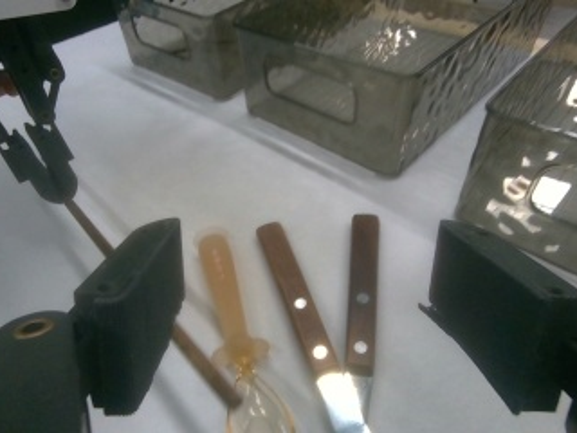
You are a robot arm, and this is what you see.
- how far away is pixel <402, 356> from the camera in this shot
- 19 centimetres.
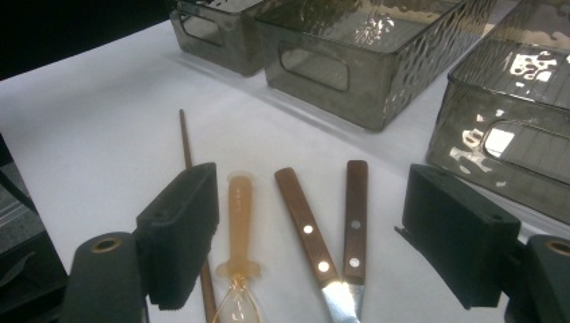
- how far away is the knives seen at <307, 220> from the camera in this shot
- 20 centimetres.
